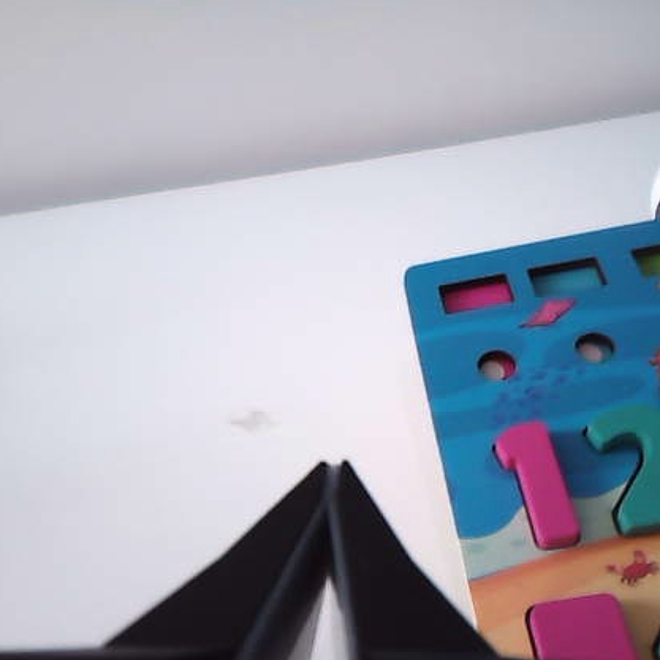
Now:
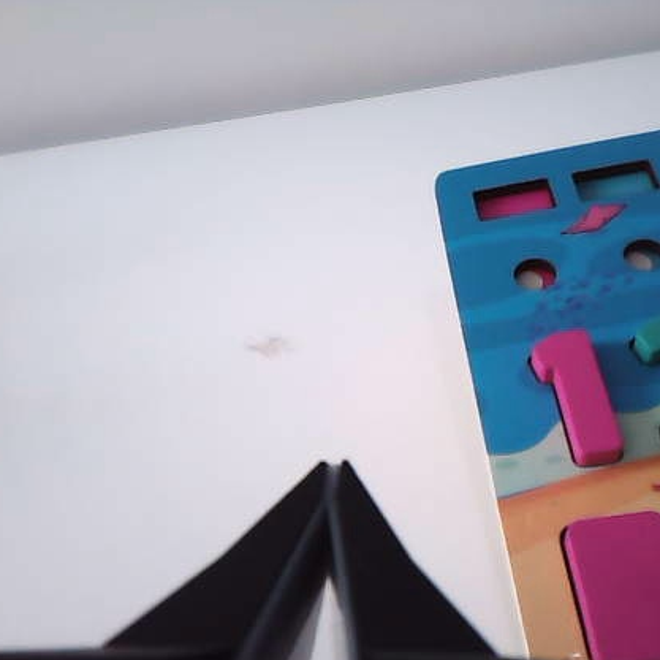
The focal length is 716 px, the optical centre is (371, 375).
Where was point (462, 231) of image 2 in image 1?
[430, 324]
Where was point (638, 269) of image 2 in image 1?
[589, 361]
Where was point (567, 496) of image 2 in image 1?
[530, 577]
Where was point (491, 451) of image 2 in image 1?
[461, 536]
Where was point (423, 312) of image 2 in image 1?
[395, 387]
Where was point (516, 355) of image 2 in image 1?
[482, 443]
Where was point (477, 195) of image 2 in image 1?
[442, 289]
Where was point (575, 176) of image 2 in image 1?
[530, 272]
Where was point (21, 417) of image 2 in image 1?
[8, 496]
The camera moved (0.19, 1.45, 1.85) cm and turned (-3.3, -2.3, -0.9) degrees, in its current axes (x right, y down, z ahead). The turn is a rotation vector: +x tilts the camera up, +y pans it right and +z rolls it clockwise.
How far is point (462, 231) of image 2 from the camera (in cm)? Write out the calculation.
Same point in image 1: (430, 324)
Lens distortion: small
Corrected for the turn = (430, 324) rotated by (3.3, 2.3, 0.9) degrees = (461, 283)
Disparity in y = 283 - 231 = 52 px
Pixels from centre = 283 - 375 = -92 px
Depth = (focal length * move down - pixels from centre * move ahead) / disparity = (716 * 1.45 - (-92) * 1.85) / 52 = (1038.2 - (-170.2)) / 52 = 1208.4 / 52 = 23.2 cm
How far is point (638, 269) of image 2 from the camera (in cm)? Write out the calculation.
Same point in image 1: (589, 361)
Lens distortion: small
Corrected for the turn = (589, 361) rotated by (3.3, 2.3, 0.9) degrees = (622, 323)
Disparity in y = 323 - 269 = 54 px
Pixels from centre = 323 - 375 = -52 px
Depth = (focal length * move down - pixels from centre * move ahead) / disparity = (716 * 1.45 - (-52) * 1.85) / 54 = (1038.2 - (-96.2)) / 54 = 1134.4 / 54 = 21.0 cm
